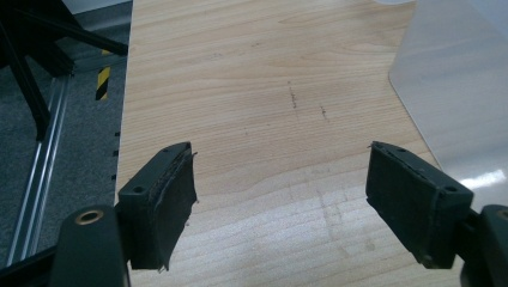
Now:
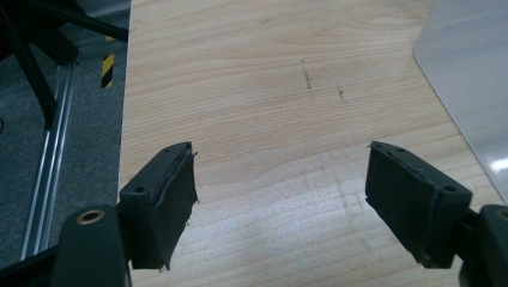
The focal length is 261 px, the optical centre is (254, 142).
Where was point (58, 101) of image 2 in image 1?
[51, 112]
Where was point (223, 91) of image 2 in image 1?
[216, 109]
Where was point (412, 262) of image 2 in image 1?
[385, 267]
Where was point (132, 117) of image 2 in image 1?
[129, 132]
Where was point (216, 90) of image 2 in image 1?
[209, 107]
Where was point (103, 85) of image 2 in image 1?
[98, 97]
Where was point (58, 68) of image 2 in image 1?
[52, 80]
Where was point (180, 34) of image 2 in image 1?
[176, 54]
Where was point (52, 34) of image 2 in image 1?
[48, 46]
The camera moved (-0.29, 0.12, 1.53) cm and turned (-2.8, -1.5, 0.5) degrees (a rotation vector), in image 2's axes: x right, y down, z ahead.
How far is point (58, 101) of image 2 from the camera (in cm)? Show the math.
In image 1: (51, 112)
Lens distortion: small
Corrected for the turn = (51, 112) rotated by (2.8, 1.5, -0.5) degrees = (60, 101)
Parallax in x = 60 - 58 = 2 px, too small to triangulate
Depth by eye ≈ 106.6 cm
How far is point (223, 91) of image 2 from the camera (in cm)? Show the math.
In image 1: (216, 109)
Lens distortion: small
Corrected for the turn = (216, 109) rotated by (2.8, 1.5, -0.5) degrees = (222, 96)
Parallax in y = 96 - 91 = 5 px, too small to triangulate
Depth by eye ≈ 20.7 cm
